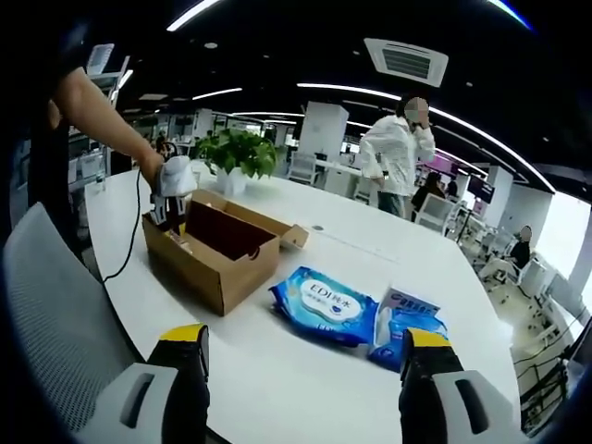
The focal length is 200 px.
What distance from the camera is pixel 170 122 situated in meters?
4.242

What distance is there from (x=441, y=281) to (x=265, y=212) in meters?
0.652

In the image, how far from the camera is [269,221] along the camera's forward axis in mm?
542

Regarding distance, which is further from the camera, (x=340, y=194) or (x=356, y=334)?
(x=340, y=194)

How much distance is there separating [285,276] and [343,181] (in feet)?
10.009

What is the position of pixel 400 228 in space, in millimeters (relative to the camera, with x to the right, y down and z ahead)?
(464, -43, 865)

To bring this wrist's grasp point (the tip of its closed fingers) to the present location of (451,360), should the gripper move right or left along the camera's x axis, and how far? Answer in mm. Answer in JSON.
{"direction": "right", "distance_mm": 57}

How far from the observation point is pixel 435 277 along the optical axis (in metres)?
0.508

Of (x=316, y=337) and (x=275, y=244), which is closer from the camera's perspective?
(x=316, y=337)

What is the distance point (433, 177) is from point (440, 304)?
269.4cm

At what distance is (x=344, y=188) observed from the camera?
322.6 cm

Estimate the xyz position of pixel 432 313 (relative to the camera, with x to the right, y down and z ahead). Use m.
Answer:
(0.245, 0.144, 0.298)

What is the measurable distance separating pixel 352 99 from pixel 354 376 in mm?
5810

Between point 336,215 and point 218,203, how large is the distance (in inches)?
18.77

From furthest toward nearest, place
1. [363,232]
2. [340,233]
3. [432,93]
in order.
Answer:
[432,93]
[363,232]
[340,233]

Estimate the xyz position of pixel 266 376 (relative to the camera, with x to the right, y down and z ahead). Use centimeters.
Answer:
(-4.9, 17.9, 20.3)

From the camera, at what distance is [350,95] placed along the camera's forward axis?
159.39 inches

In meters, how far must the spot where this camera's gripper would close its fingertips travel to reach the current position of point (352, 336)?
0.163

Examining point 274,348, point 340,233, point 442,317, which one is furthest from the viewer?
point 340,233

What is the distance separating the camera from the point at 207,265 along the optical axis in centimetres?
24.0

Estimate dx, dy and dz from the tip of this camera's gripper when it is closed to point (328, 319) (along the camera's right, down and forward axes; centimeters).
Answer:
(2.5, 6.8, 14.9)

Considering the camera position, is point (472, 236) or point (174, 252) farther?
point (472, 236)

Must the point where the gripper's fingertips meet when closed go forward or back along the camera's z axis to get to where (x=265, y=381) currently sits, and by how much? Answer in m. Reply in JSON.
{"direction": "forward", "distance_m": 0.069}

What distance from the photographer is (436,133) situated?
13.919ft

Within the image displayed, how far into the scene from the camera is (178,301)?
0.891 ft

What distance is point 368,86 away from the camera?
2994 mm

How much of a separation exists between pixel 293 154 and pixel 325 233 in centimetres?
312.9
